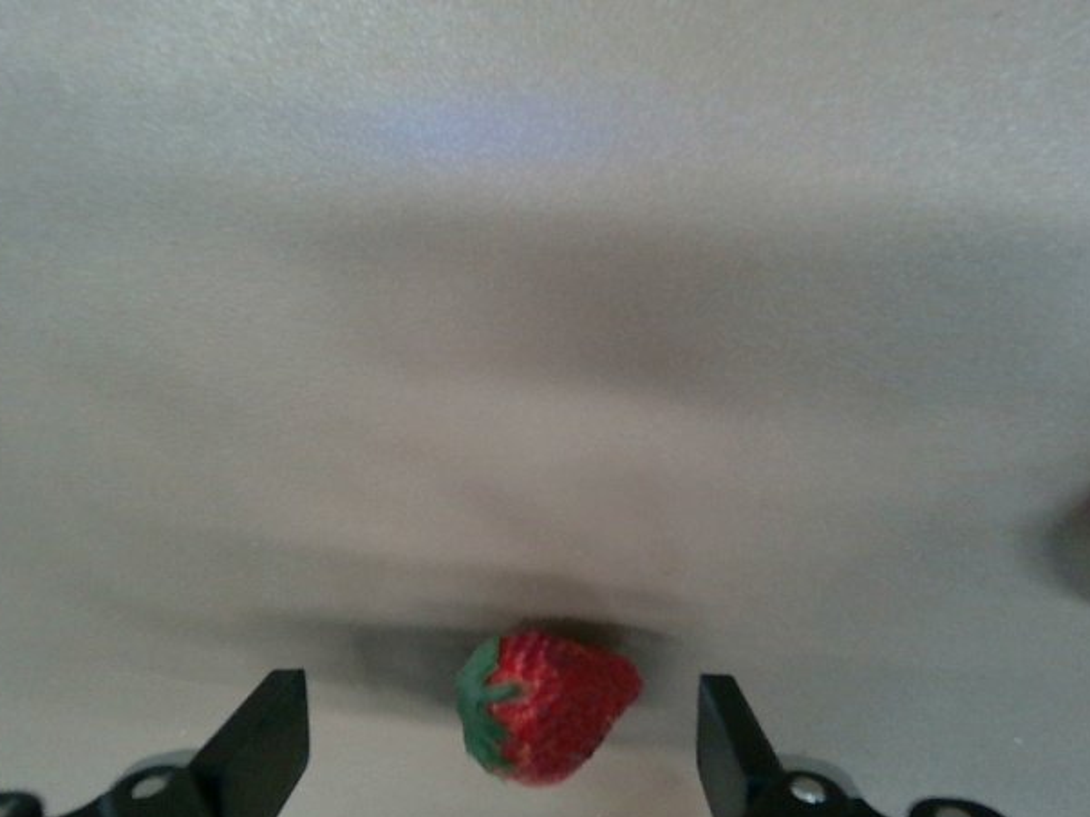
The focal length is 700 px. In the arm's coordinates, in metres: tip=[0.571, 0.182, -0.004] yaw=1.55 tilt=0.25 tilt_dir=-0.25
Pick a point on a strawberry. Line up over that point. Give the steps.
Strawberry: at (541, 694)
Spot straight below the gripper: (509, 691)
Offset right in the image ≈ 0.009 m
Offset up in the image ≈ 0.013 m
Image right, in the arm's axes = (cos(yaw), sin(yaw)) = (cos(1.55), sin(1.55)) = (0.021, 1.000)
Image up, in the arm's axes = (-sin(yaw), cos(yaw)) = (-1.000, 0.021)
Move = offset right × image right + offset up × image up = 0.009 × (0.021, 1.000) + 0.013 × (-1.000, 0.021) = (-0.013, 0.009) m
New position = tip + move = (0.571, 0.182) + (-0.013, 0.009) = (0.558, 0.191) m
Distance to move = √((-0.013)² + 0.009²) = 0.016 m
Lined up already (within 0.02 m)? 0.016 < 0.02, so yes
